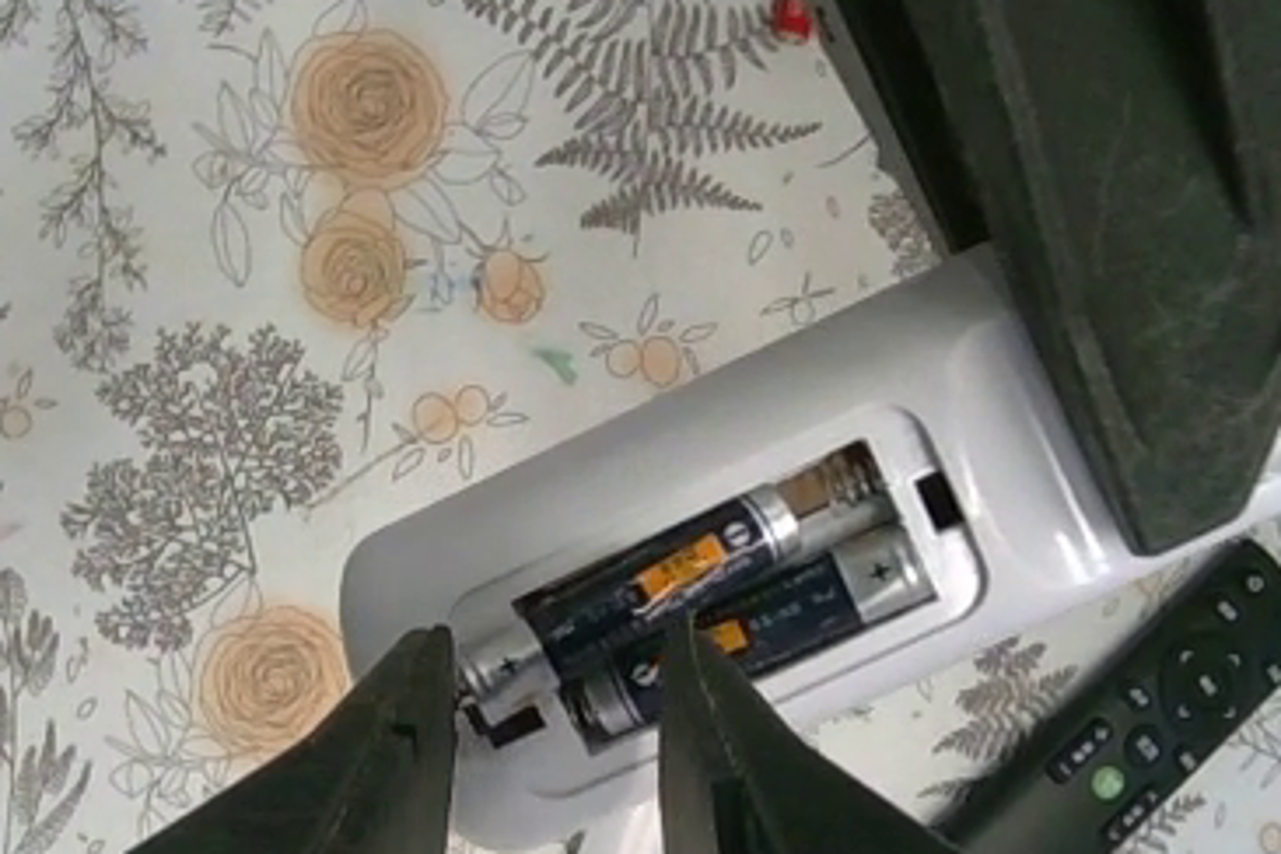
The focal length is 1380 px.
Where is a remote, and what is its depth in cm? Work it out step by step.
Pixel: (1223, 642)
Edges: (1092, 683), (1185, 782)
Apparent span = √((1185 − 1092)² + (782 − 683)²) = 136 px
Actual span ≈ 3.8 cm
Depth = focal length × actual span ÷ apparent span = 1380 × 3.8 ÷ 136 = 38.6 cm
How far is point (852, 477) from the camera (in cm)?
15.7
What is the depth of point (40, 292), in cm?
33.2
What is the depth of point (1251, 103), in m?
0.138
